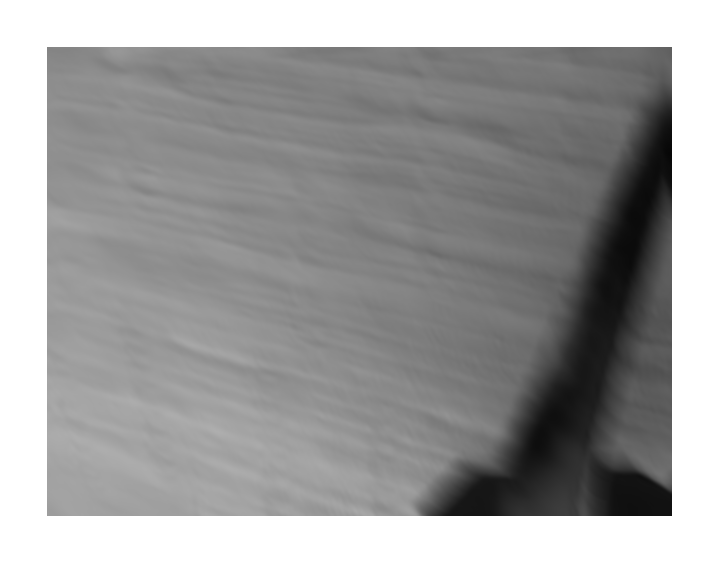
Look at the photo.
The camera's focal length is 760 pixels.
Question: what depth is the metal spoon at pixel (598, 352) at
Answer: 10.2 centimeters

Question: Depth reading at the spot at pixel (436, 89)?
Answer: 10.0 centimeters

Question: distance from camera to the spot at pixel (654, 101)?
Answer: 8.6 centimeters

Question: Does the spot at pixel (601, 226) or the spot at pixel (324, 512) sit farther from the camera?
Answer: the spot at pixel (324, 512)

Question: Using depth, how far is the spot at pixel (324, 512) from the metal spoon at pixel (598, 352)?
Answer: 7.2 centimeters

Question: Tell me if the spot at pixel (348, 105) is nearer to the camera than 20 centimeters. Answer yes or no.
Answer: yes

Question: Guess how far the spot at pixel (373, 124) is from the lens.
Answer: 10.6 centimeters

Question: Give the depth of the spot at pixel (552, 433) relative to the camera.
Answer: 11.2 centimeters

